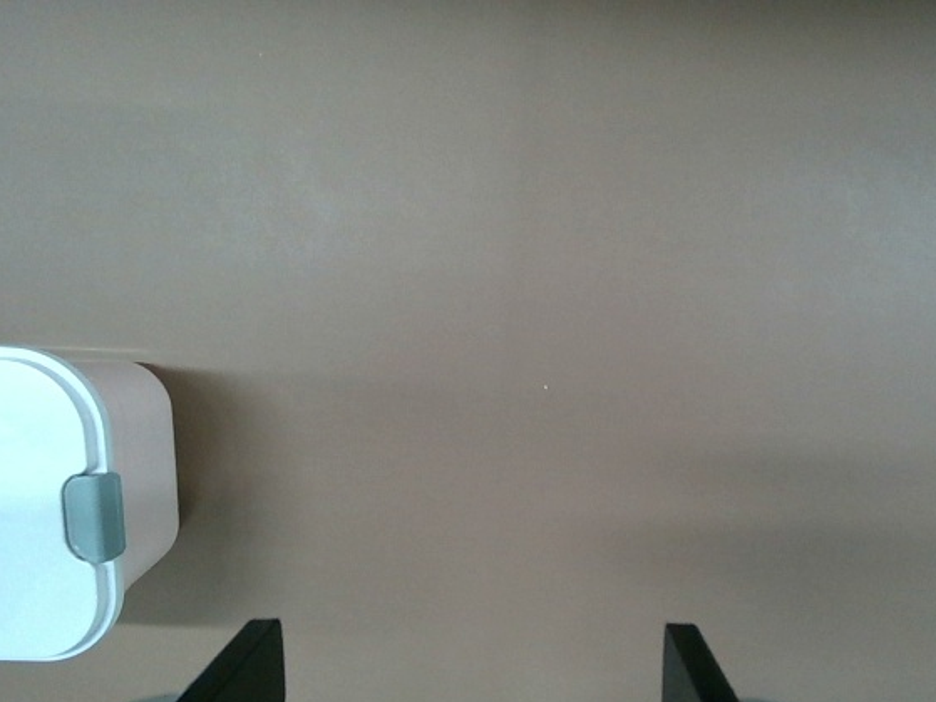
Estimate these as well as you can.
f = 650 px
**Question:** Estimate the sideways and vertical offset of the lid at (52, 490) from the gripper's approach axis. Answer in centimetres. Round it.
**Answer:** left by 32, then down by 3

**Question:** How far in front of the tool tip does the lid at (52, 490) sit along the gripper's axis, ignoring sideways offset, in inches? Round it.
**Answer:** 11

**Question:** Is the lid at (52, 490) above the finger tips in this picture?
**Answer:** yes

